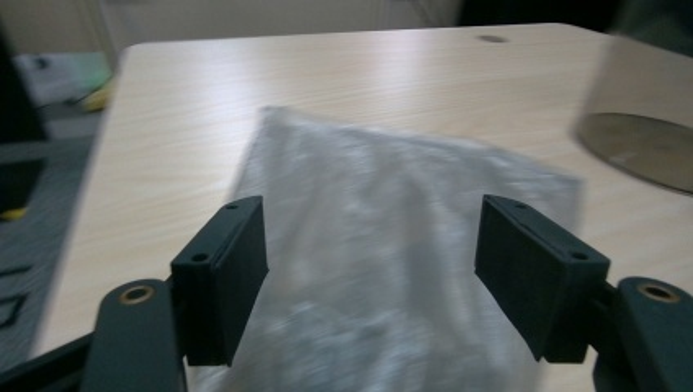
In three-dimensional space, how far apart are the spot at column 684, row 294 and the bag at column 384, row 245, in centimetres? Roughly 14.7 centimetres
In three-dimensional space, how far apart are the spot at column 221, row 167 and the spot at column 18, row 270, in centimetres? Roughly 114.9 centimetres
In three-dimensional space, how far apart are the spot at column 514, row 62 and the spot at column 304, row 209, in centimetres? Roughly 42.1 centimetres
In three-dimensional space, how far apart are the spot at column 381, row 337 and the spot at column 674, row 53, in centimetres? Roughly 29.3 centimetres
What is the distance between the camera and the spot at column 304, row 209, in centimetres? Roughly 22.4 centimetres
At what distance from the camera does the spot at column 674, row 53 appear, in centimetres? Roughly 25.4 centimetres
